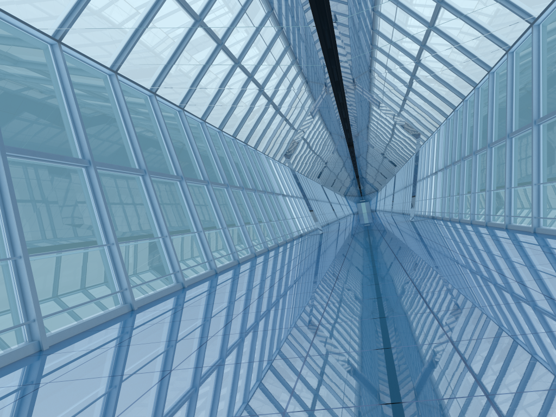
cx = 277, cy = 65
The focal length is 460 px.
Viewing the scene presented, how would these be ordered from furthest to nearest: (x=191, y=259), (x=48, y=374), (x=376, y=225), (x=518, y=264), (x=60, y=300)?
(x=60, y=300) → (x=191, y=259) → (x=376, y=225) → (x=518, y=264) → (x=48, y=374)

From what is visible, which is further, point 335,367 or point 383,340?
point 383,340

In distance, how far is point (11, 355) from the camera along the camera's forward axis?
4414 millimetres

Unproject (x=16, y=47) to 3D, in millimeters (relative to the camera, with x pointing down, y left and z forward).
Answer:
(-1821, 26834, 47185)

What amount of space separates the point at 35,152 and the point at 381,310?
4.79 m

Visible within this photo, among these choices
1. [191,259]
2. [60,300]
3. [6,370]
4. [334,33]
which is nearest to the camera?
[6,370]

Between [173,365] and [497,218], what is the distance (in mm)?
24455

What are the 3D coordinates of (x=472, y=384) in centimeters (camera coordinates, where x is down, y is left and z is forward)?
(167, -102, 240)

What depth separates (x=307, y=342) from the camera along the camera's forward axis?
3.63m

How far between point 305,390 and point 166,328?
9.53ft

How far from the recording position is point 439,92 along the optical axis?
49.1ft

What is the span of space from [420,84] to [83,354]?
10.5m

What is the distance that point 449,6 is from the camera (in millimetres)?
7733

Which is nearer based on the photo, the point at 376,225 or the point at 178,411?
the point at 178,411

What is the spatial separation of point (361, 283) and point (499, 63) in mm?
9675

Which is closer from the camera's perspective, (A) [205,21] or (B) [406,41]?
(A) [205,21]

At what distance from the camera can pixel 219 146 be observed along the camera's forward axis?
32.5 meters

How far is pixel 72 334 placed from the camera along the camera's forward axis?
17.4ft

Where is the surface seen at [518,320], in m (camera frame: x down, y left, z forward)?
(1.91, -1.80, 3.44)

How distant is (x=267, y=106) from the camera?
498 inches

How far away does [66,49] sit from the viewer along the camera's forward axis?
335 inches

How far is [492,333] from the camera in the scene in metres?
3.22

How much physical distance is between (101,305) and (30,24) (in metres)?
32.5
